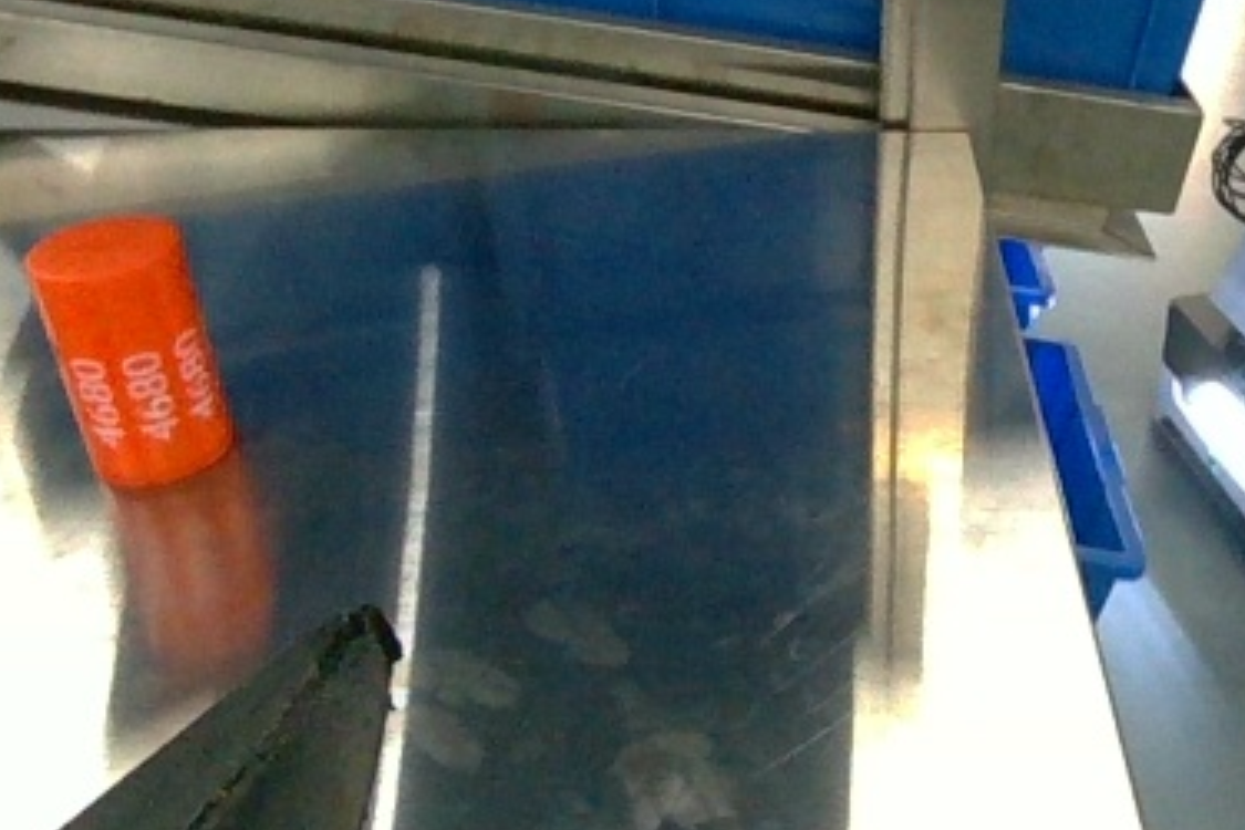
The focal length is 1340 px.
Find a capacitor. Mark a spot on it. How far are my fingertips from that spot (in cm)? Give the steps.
Where the fingertips would meet: pixel (909, 650), depth ≈ 10.1 cm
Capacitor: pixel (131, 346), depth ≈ 43.3 cm
Forward = object depth − fingertip depth = 43.3 − 10.1 = 33.2 cm
Right of the fingertips ≈ -22.4 cm
Down from the fingertips ≈ -2.4 cm
Total distance = √(forward² + right² + down²) = √(33.2² + (-22.4)² + (-2.4)²) = 40.1 cm
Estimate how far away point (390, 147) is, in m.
0.737
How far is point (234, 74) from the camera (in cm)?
75.8
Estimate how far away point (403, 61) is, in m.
0.767
